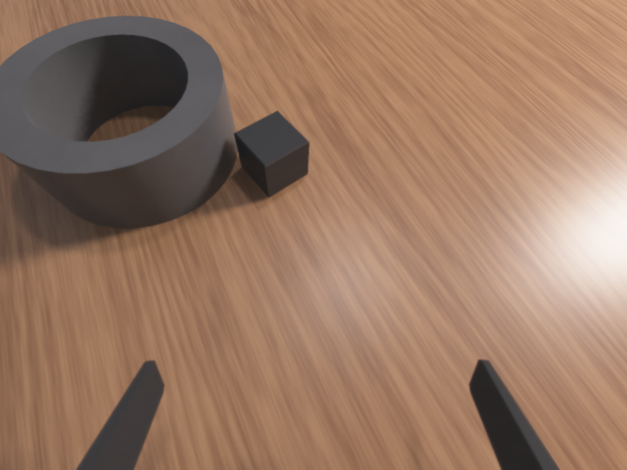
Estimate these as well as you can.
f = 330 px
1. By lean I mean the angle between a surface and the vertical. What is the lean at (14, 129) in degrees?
around 90 degrees
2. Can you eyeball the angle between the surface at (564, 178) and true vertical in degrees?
around 90 degrees
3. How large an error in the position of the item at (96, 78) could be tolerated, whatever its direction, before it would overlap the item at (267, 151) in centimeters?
around 0.5 centimetres
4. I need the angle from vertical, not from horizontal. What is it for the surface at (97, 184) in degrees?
around 0 degrees
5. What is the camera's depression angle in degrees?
around 63 degrees
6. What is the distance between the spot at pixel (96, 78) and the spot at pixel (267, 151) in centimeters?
around 11.5 centimetres
